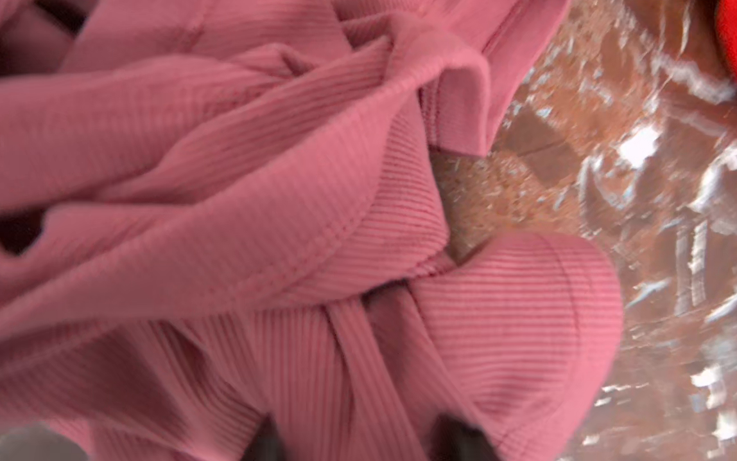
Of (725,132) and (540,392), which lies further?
(725,132)

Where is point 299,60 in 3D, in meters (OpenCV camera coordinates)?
(-0.015, -0.036, 0.093)

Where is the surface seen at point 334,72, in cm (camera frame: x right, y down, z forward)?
(-0.7, -3.2, 9.0)

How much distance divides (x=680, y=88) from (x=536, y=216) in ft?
0.287

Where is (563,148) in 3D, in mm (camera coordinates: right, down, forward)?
(78, -31, 170)

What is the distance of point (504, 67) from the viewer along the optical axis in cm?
14.9

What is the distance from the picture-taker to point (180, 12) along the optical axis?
0.306 feet

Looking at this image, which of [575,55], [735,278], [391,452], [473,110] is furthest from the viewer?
[735,278]

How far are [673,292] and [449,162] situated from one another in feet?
0.377

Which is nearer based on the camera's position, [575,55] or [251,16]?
[251,16]

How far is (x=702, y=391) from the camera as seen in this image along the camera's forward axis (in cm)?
19.3

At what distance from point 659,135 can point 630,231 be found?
41mm

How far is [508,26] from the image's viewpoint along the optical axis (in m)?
0.148

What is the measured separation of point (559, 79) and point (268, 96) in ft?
0.427

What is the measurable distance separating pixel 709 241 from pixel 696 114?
0.173ft

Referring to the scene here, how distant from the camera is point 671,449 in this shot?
0.191 metres

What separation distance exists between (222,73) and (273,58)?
0.037 ft

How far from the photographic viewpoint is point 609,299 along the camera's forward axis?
9.5cm

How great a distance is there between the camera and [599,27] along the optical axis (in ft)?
0.556

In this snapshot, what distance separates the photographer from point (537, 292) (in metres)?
0.092

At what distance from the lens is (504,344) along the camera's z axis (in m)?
0.089

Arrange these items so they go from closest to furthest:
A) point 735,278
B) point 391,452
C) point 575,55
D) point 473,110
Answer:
1. point 391,452
2. point 473,110
3. point 575,55
4. point 735,278

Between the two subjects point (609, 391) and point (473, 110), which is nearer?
point (473, 110)
